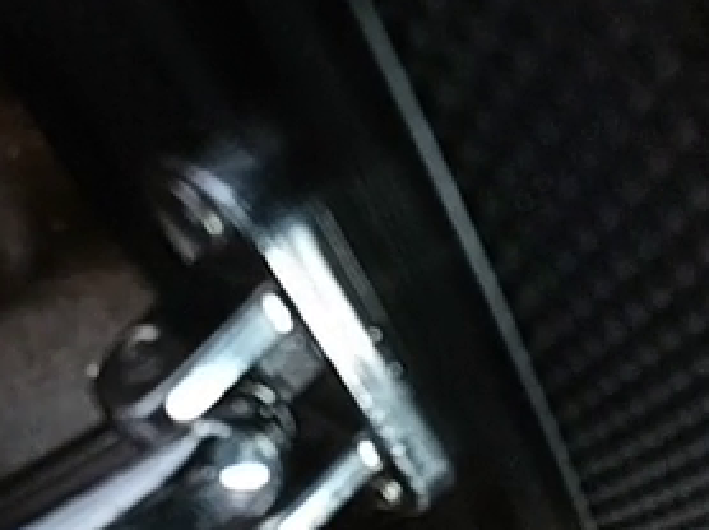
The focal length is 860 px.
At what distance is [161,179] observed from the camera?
0.051 m

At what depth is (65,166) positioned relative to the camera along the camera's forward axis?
0.220 feet

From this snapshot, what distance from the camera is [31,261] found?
0.067 meters

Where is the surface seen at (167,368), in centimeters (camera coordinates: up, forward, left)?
(-0.6, 5.0, 1.1)

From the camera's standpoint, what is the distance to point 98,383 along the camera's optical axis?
2.08 inches

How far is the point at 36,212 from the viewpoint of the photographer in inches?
2.63

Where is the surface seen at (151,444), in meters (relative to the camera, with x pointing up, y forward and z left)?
(-0.011, 0.051, 0.012)

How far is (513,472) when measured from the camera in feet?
0.209

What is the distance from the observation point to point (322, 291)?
52 mm

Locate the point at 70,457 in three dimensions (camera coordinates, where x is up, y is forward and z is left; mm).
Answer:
(-13, 54, 19)

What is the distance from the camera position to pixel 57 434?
0.071 metres

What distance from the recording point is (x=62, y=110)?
0.059 metres

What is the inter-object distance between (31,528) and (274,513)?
0.64 inches

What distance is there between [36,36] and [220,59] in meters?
0.015

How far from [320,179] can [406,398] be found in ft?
0.056
